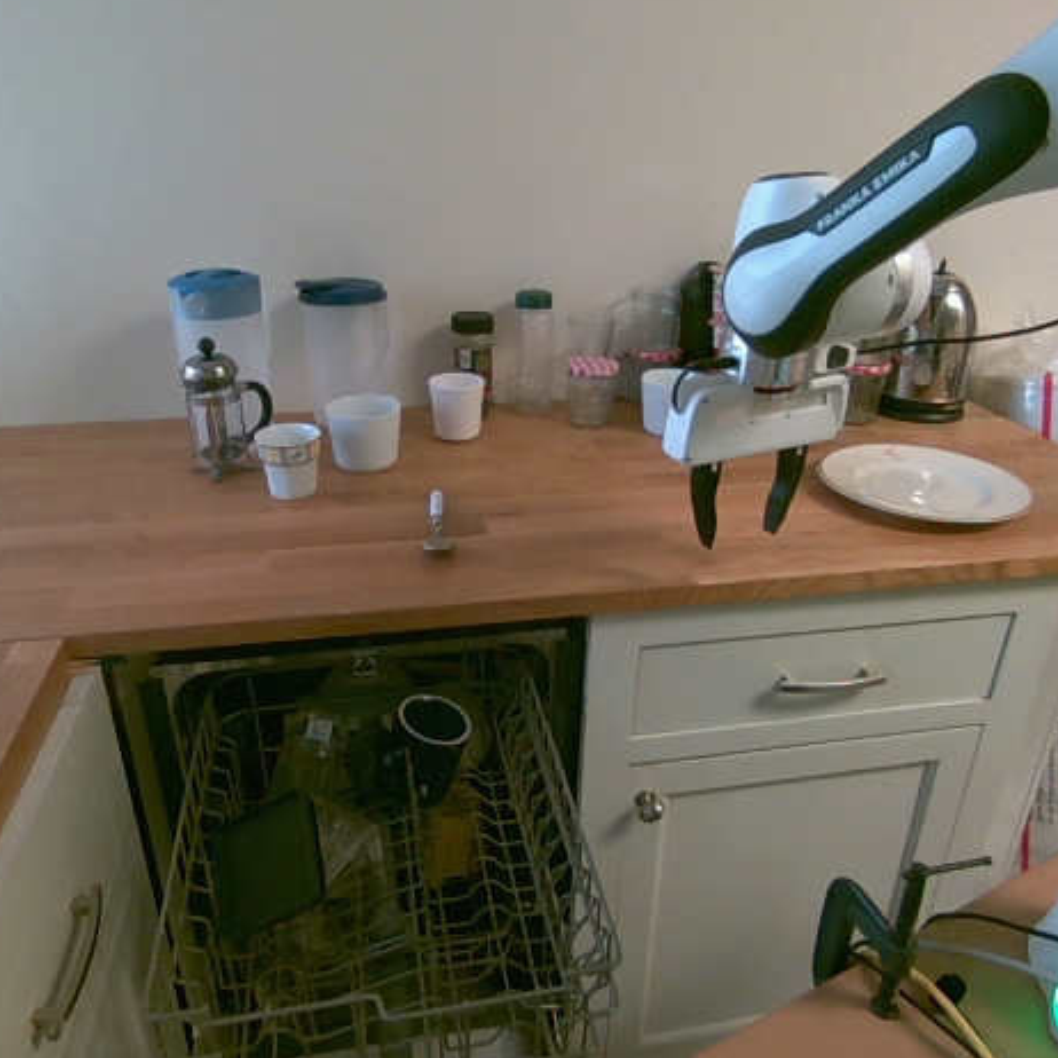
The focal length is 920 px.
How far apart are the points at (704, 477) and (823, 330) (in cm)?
21.8
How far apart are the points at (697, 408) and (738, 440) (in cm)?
6.5
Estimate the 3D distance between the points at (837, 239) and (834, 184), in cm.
15.9
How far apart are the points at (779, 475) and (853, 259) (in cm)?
32.8
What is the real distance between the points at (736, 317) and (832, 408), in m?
0.24
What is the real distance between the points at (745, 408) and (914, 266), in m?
0.19
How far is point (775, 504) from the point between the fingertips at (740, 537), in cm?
4.9
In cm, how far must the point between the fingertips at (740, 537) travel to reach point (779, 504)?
5.1
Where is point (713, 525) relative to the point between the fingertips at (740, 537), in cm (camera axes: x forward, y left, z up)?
-3.7, 3.8, 1.2
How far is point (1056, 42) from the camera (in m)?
0.54
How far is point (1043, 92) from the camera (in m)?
0.54
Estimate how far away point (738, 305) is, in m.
0.70
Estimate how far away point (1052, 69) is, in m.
0.54
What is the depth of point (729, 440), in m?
0.86
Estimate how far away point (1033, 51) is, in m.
0.55
